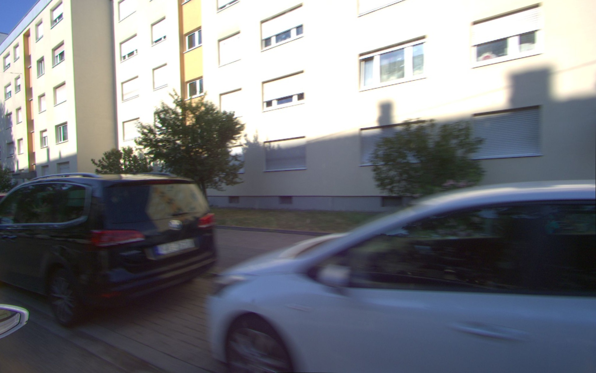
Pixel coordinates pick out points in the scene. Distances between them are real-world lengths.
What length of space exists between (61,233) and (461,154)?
10.3 metres

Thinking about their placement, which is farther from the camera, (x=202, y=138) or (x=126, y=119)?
(x=126, y=119)

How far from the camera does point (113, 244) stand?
3237 millimetres

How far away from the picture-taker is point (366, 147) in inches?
465

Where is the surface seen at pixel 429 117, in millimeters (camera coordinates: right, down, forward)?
(4435, -2420, 10346)

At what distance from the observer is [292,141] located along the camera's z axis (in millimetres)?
13834

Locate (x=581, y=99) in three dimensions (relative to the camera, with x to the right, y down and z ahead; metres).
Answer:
(7.57, -2.39, 8.16)

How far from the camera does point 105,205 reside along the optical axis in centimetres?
327

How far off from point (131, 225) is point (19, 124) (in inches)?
1430

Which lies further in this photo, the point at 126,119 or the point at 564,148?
the point at 126,119

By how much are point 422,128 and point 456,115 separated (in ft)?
7.02

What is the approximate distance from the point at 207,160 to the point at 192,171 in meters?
1.13

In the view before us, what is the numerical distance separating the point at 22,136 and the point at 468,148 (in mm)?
36664

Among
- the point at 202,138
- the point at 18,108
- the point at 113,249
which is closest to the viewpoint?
the point at 113,249

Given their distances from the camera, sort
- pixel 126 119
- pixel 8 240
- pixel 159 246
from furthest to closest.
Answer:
pixel 126 119 > pixel 8 240 > pixel 159 246

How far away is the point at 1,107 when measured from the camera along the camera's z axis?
3263 cm

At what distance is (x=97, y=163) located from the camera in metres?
18.0

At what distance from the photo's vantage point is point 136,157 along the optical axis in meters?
18.3

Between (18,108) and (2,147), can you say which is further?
(2,147)

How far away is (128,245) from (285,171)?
35.4 feet

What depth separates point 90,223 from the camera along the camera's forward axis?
10.5ft

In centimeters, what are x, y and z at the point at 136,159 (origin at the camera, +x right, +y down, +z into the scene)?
(-977, -189, 1836)

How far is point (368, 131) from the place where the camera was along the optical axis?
38.6ft
